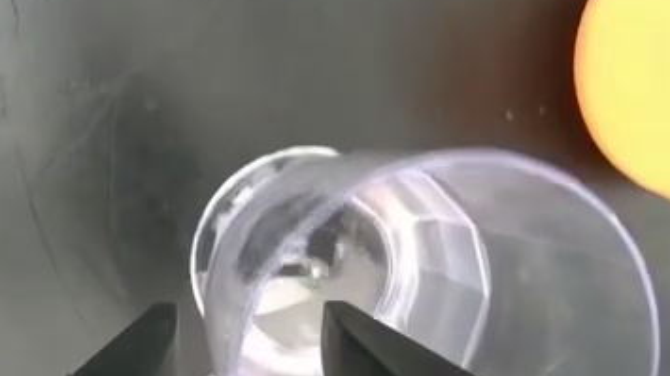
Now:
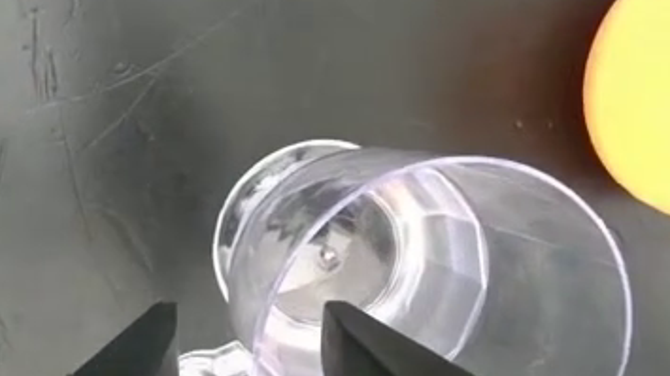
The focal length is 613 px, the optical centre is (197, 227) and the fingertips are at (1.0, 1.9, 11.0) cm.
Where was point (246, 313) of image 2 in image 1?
[226, 339]
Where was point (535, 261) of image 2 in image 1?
[538, 263]
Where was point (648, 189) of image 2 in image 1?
[652, 176]
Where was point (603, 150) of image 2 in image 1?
[601, 136]
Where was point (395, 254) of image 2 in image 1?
[387, 264]
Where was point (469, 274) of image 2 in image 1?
[468, 282]
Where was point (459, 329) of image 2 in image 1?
[464, 341]
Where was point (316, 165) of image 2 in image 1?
[297, 173]
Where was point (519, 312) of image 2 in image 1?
[527, 319]
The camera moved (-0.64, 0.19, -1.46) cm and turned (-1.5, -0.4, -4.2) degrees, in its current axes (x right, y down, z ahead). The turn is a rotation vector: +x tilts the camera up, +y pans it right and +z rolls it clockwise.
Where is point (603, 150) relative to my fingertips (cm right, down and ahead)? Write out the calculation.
In image 1: (601, 136)
Lens distortion: small
Corrected for the turn = (601, 136) rotated by (1.5, 0.4, 4.2) degrees = (615, 149)
Disparity in x = 615 - 603 = 12 px
Pixels from centre = 615 - 197 = 418 px
Depth = (focal length * move right - pixels from centre * move ahead) / disparity = (613 * (-0.64) - 418 * (-1.46)) / 12 = (-392.32 - (-610.28)) / 12 = 217.96 / 12 = 18.2 cm
Right of the camera = (x - centre x) * depth / focal length = (603 - 197) * 18.2 / 613 = 12.1 cm
Down from the camera = (y - centre y) * depth / focal length = (150 - 227) * 18.2 / 613 = -2.3 cm
Offset = (right, down, depth) - fingertips = (12.1, -2.3, 18.2) - (1.0, 1.9, 11.0) = (11.1, -4.2, 7.2) cm
If I closed now, would that point be between the fingertips? no
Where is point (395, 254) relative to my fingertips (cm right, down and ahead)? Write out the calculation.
In image 1: (387, 264)
Lens distortion: small
Corrected for the turn = (387, 264) rotated by (1.5, 0.4, 4.2) degrees = (389, 262)
Disparity in y = 262 - 254 = 8 px, too small to triangulate
Estimated depth ~ 18.0 cm
Right of the camera = (x - centre x) * depth / focal length = (395 - 197) * 18.0 / 613 = 5.8 cm
Down from the camera = (y - centre y) * depth / focal length = (254 - 227) * 18.0 / 613 = 0.8 cm
Offset = (right, down, depth) - fingertips = (5.8, 0.8, 18.0) - (1.0, 1.9, 11.0) = (4.8, -1.1, 7.0) cm
If I closed now, would that point be between the fingertips? no
